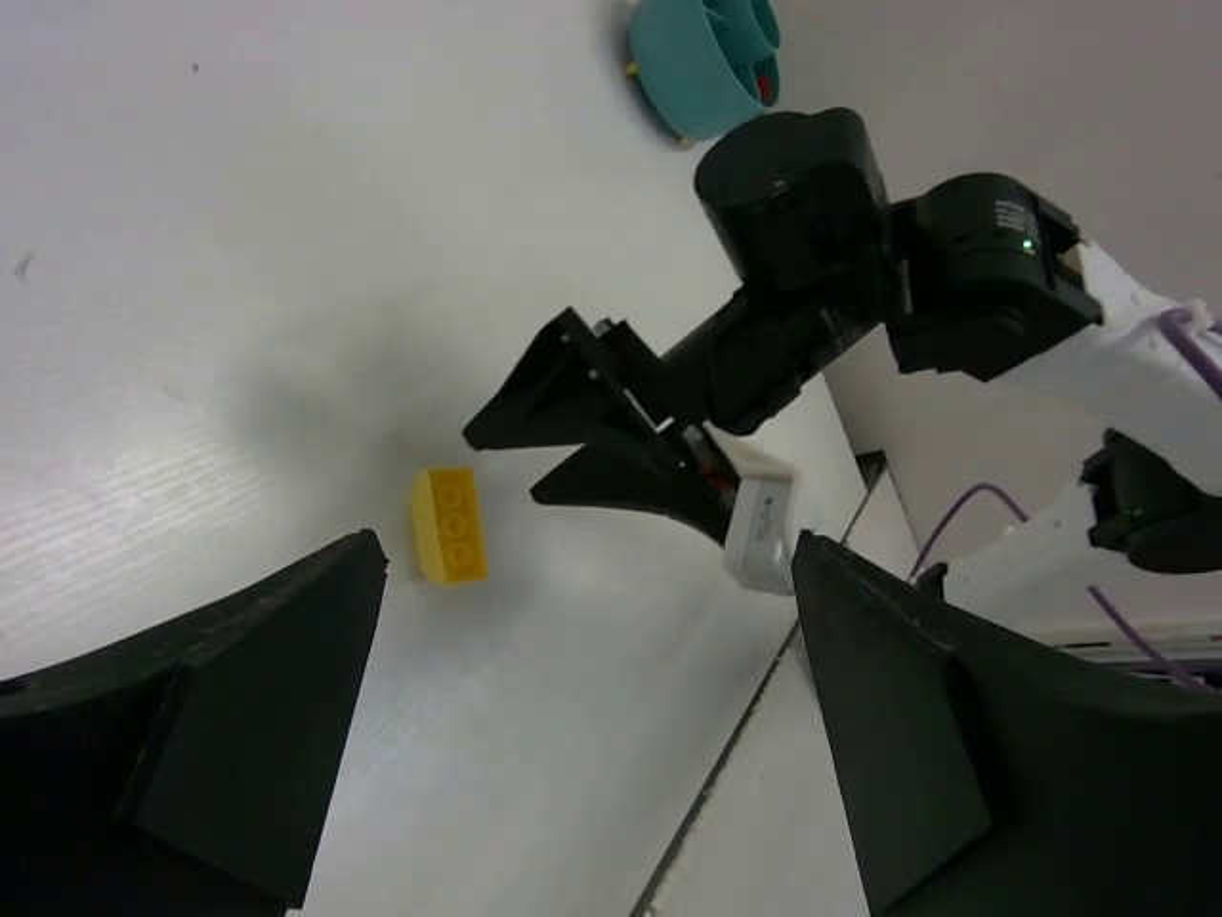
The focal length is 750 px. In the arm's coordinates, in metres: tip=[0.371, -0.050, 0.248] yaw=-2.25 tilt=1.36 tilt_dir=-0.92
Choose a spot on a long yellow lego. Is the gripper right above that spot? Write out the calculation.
Long yellow lego: at (451, 554)
Going straight down, the gripper lands at: (164, 659)
Gap right in the image ≈ 0.124 m
Gap up in the image ≈ 0.063 m
Image right, in the arm's axes = (cos(yaw), sin(yaw)) = (cos(-2.25), sin(-2.25)) = (-0.628, -0.778)
Image up, in the arm's axes = (-sin(yaw), cos(yaw)) = (0.778, -0.628)
Move = gap right × image right + gap up × image up = 0.124 × (-0.628, -0.778) + 0.063 × (0.778, -0.628) = (-0.029, -0.136) m
New position = tip + move = (0.371, -0.050) + (-0.029, -0.136) = (0.342, -0.186) m
Distance to move = √((-0.029)² + (-0.136)²) = 0.139 m
Lined up (within 0.02 m)? 0.139 ≥ 0.02, so no
